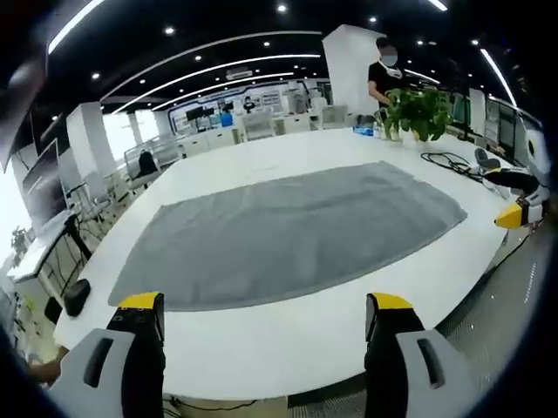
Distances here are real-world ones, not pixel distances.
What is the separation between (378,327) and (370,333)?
13 mm

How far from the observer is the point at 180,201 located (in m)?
0.484

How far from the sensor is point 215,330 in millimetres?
169

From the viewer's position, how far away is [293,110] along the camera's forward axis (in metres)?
3.195

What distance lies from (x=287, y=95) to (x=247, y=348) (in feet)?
12.965

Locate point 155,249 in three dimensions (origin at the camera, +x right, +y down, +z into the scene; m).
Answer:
(-0.235, 0.075, 0.310)

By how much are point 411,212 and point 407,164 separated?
308mm

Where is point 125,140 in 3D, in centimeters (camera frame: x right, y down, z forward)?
(-438.5, -212.6, 387.5)

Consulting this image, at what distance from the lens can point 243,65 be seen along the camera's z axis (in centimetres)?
464.0

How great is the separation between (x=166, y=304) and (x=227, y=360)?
122mm

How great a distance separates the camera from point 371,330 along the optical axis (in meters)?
0.073

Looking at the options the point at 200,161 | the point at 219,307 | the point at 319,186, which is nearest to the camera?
the point at 219,307

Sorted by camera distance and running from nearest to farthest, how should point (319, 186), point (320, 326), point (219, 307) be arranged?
1. point (320, 326)
2. point (219, 307)
3. point (319, 186)

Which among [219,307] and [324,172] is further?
[324,172]

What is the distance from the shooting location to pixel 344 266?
0.721 ft

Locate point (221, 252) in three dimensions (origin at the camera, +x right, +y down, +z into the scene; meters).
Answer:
(-0.083, 0.065, 0.280)

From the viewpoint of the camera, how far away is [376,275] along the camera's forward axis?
19.6cm

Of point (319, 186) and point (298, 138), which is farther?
point (298, 138)

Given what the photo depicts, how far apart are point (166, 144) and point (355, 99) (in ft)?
10.956

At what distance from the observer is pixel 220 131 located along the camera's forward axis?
8.285ft

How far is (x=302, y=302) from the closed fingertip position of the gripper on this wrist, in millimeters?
90

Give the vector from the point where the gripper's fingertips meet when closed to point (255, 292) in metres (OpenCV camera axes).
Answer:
(-0.020, 0.048, 0.087)

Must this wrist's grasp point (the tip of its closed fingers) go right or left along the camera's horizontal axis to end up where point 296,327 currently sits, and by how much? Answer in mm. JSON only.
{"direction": "right", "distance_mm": 27}

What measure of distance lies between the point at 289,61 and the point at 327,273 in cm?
666.9

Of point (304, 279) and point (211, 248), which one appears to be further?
point (211, 248)

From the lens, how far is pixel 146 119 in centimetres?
477.9

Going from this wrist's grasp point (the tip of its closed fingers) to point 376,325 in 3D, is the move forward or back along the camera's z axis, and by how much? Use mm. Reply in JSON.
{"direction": "back", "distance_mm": 55}
